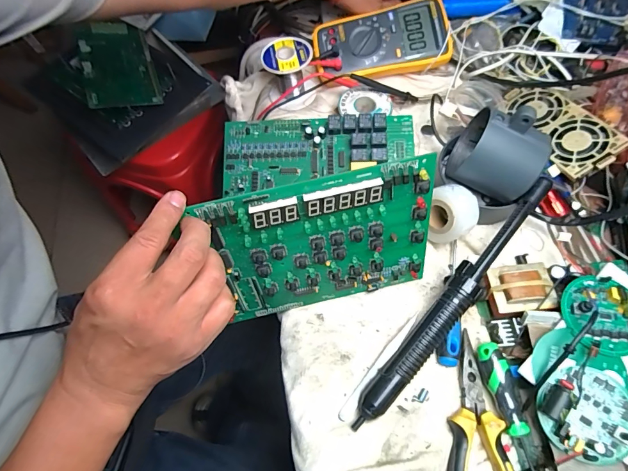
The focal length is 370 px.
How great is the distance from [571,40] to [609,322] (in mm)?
353

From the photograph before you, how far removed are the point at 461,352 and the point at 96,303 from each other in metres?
0.319

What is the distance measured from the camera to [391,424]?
34.0 centimetres

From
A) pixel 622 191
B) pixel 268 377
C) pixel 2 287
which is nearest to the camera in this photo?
pixel 2 287

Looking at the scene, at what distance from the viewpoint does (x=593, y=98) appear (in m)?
0.427

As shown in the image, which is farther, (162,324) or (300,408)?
(300,408)

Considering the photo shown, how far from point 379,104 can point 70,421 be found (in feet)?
1.451

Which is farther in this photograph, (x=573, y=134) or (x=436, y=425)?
(x=573, y=134)

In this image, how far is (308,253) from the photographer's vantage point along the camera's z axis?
34.2 centimetres

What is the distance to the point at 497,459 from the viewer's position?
31.7 centimetres

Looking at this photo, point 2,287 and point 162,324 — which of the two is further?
point 2,287

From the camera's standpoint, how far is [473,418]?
0.327 m

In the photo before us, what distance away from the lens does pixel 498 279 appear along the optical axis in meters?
0.373

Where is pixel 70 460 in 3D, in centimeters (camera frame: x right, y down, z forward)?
(-16.3, 15.1, 24.7)

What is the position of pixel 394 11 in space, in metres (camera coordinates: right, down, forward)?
(0.107, -0.297, 0.488)

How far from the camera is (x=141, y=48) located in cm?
69.4

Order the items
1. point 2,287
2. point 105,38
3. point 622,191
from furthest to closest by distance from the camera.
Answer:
point 105,38 → point 622,191 → point 2,287

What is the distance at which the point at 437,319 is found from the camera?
34.8 centimetres

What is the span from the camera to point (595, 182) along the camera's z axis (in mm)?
448

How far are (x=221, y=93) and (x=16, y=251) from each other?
1.905 feet

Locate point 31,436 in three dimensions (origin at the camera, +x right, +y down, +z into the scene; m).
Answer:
(-0.187, 0.134, 0.245)

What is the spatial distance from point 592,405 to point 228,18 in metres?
0.986

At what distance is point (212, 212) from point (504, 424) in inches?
12.14
